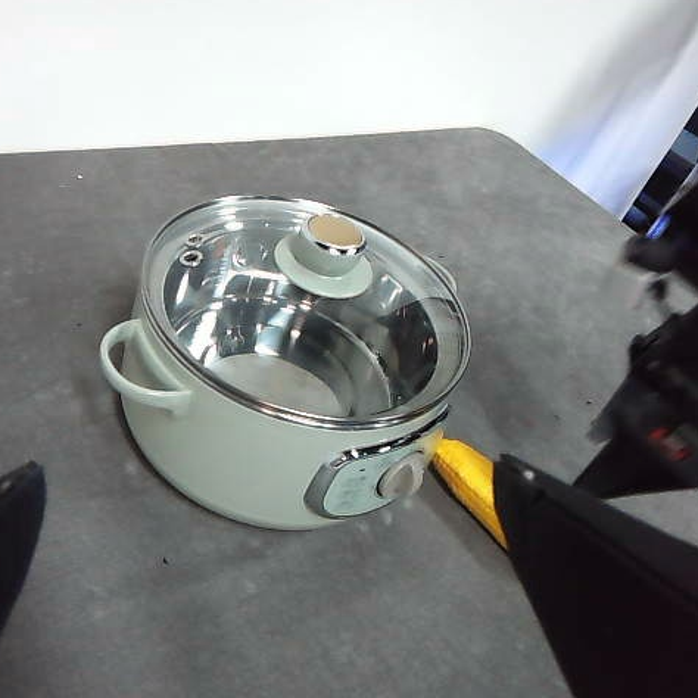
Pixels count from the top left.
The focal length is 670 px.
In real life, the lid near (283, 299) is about 23.6 centimeters long.
